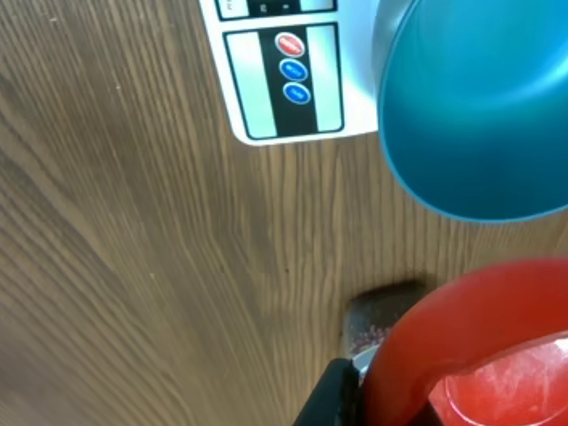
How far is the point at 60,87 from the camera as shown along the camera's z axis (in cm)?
28.4

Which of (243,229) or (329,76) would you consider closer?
(329,76)

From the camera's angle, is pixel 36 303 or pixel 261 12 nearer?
pixel 261 12

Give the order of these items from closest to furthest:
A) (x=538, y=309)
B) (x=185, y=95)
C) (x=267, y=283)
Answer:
1. (x=538, y=309)
2. (x=185, y=95)
3. (x=267, y=283)

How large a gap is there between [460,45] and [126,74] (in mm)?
172

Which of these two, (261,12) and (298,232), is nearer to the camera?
(261,12)

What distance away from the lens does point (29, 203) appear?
1.096 ft

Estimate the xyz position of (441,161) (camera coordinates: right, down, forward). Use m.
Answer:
(0.081, -0.026, 0.260)

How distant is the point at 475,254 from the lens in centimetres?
45.2

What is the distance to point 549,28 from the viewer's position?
0.248m

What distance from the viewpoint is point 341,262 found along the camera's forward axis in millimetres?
426

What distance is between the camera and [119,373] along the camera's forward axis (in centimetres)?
48.4

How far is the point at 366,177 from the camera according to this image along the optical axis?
0.361m

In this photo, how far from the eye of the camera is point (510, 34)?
0.252 metres

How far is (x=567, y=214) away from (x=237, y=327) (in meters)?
0.308

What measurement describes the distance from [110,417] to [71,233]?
258 millimetres

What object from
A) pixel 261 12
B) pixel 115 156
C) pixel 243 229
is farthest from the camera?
pixel 243 229

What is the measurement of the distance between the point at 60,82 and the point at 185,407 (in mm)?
375

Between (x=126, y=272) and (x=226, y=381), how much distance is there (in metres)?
0.194

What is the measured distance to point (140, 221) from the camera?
358 millimetres

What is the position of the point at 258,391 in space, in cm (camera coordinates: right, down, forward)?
(-2.5, 18.5, 55.7)

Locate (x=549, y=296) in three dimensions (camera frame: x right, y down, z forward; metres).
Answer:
(0.037, 0.012, 0.068)
